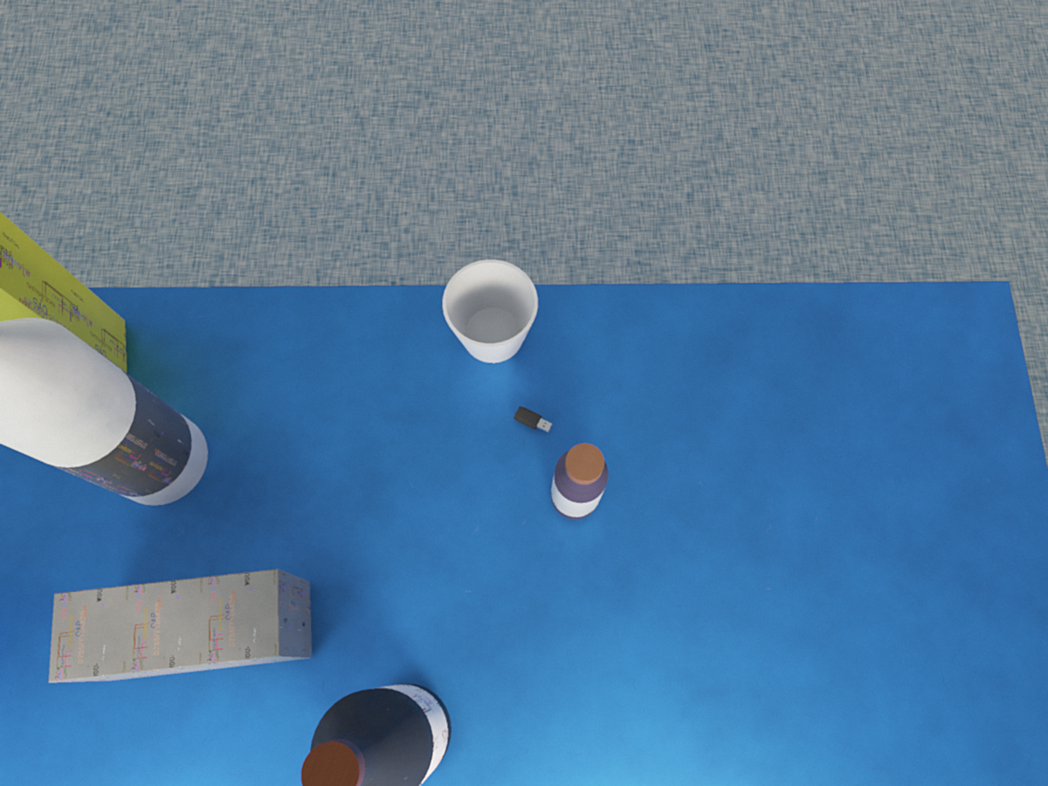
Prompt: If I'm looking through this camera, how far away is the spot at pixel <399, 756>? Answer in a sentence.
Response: It's 50.7 centimeters away.

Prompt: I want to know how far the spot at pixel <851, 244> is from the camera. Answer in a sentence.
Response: Its depth is about 166.8 centimeters.

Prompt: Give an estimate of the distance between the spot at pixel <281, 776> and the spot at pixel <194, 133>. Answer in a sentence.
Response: It's about 143.7 centimeters.

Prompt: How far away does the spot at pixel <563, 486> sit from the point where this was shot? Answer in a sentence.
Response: It's about 67.9 centimeters away.

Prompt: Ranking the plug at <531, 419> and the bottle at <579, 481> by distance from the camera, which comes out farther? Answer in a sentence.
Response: The plug sits farther back.

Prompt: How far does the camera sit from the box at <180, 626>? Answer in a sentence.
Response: The camera is 64.2 centimeters from the box at <180, 626>.

